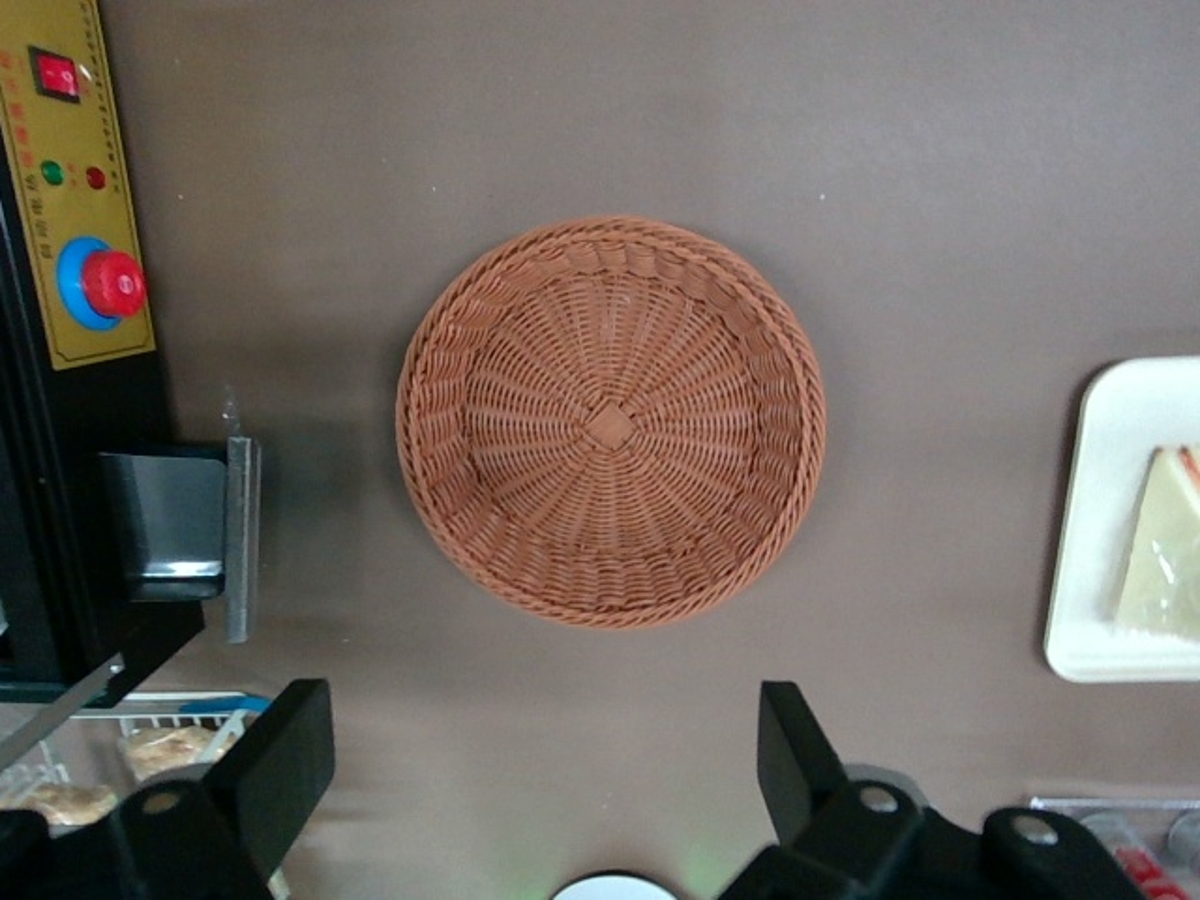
From where this photo was taken, how far away is the basket at (610, 404)? (in cm) A rough figure will do. Spell it out. -> fifty-three centimetres
How much is the width of the basket at (610, 404)? (in cm) A rough figure will do. Spell it out. -> twenty-nine centimetres
